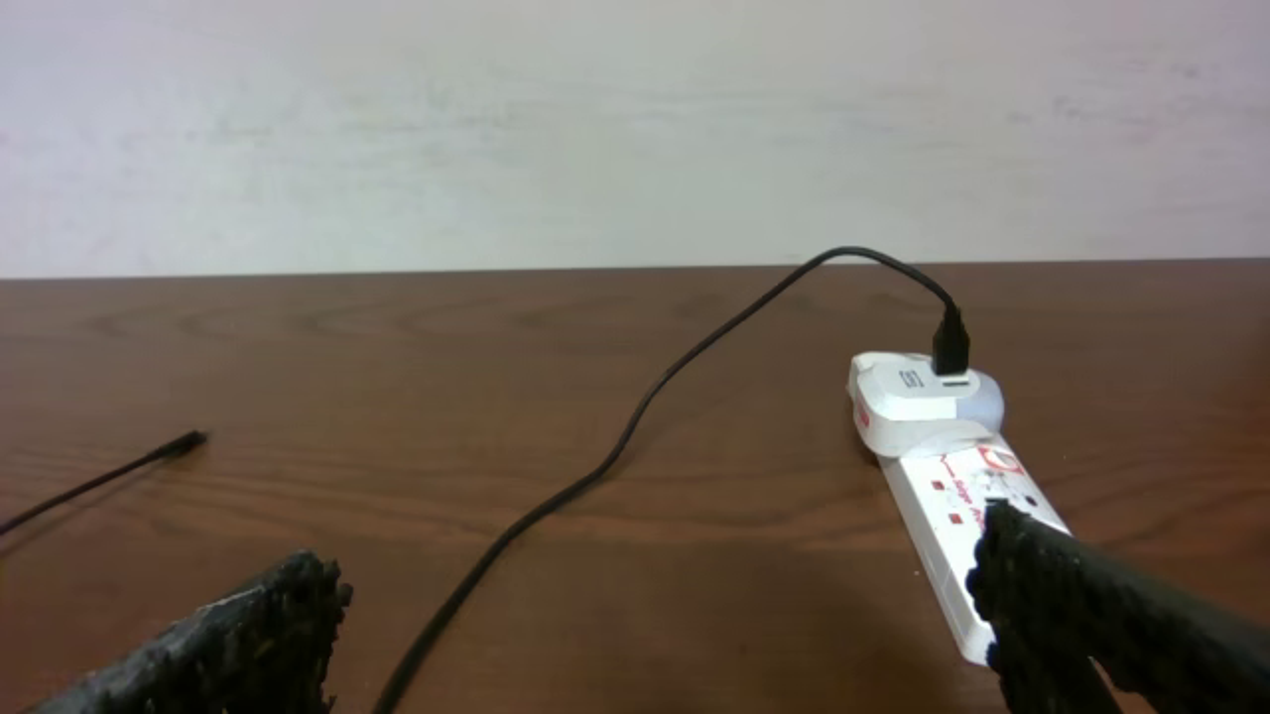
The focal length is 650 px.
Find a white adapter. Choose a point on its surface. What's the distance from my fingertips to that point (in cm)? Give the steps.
Where the fingertips would meet: at (627, 590), depth ≈ 9.5 cm
White adapter: at (927, 415), depth ≈ 31.3 cm
Forward = object depth − fingertip depth = 31.3 − 9.5 = 21.8 cm
Right of the fingertips ≈ 14.6 cm
Down from the fingertips ≈ -0.5 cm
Total distance = √(forward² + right² + down²) = √(21.8² + 14.6² + (-0.5)²) = 26.2 cm
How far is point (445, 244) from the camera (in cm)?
61.3
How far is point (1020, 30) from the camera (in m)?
0.492
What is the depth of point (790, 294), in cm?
54.8
